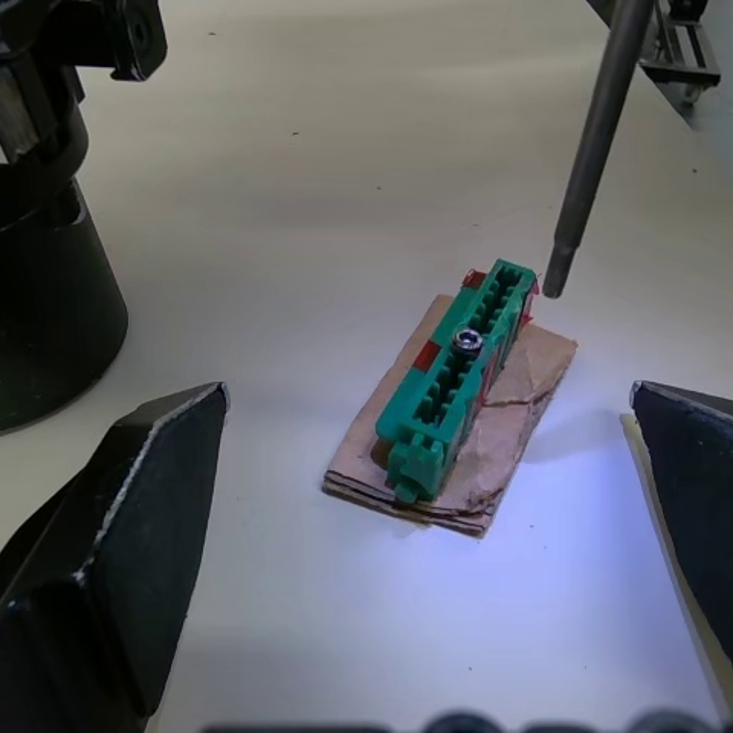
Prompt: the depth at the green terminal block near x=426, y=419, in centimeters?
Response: Roughly 9.6 centimeters from the viewpoint.

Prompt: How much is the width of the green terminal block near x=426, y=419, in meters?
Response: It measures about 0.013 meters.

